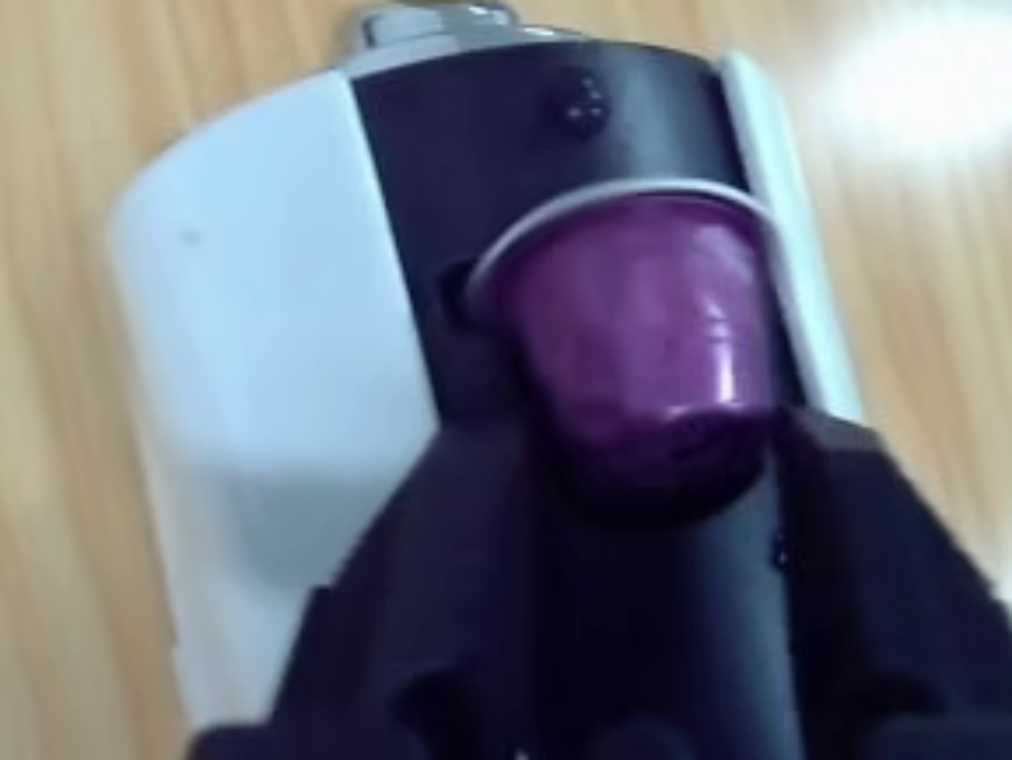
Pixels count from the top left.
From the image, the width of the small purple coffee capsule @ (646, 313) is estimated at 0.029 m.
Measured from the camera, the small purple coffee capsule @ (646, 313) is 0.115 m away.
